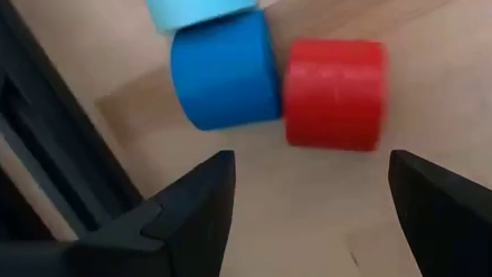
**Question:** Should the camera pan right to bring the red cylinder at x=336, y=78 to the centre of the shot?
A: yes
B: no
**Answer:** A

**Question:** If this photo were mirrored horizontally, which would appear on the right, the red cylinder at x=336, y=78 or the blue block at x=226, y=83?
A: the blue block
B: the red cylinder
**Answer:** A

